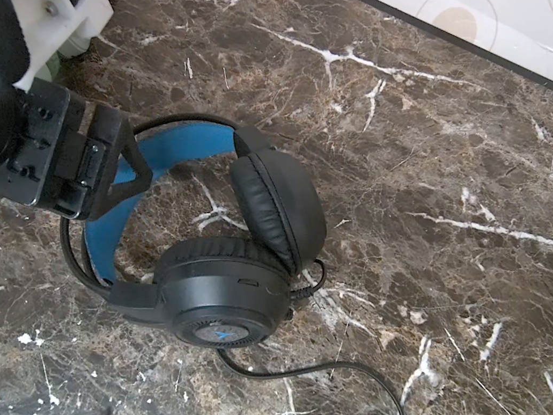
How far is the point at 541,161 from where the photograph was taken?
1.244 feet

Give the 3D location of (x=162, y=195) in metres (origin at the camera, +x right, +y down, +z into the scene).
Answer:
(-0.110, -0.010, 0.369)

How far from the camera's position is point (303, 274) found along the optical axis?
336 millimetres

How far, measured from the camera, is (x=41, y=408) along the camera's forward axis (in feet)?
0.98

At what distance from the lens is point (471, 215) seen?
0.36 m

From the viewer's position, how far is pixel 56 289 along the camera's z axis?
336 millimetres

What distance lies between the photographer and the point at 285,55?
1.419 feet

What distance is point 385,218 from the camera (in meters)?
0.36

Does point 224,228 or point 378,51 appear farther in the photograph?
point 378,51

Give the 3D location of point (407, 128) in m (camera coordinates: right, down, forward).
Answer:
(0.147, -0.081, 0.395)

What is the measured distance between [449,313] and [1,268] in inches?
16.19

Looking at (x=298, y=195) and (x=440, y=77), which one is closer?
(x=298, y=195)

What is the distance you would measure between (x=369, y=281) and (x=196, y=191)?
0.621ft

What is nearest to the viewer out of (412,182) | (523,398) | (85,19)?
(85,19)

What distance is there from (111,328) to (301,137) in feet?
0.82

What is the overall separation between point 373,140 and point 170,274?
0.25 meters

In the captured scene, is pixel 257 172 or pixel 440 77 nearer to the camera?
pixel 257 172

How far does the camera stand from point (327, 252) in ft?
1.13

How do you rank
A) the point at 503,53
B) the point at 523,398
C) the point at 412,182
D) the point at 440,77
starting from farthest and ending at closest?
the point at 503,53
the point at 440,77
the point at 412,182
the point at 523,398

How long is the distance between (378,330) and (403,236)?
0.299ft

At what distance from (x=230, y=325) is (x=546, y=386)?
29.0cm

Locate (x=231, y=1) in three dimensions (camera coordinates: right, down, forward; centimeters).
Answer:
(-5.2, -23.2, 46.2)

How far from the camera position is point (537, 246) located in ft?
1.13
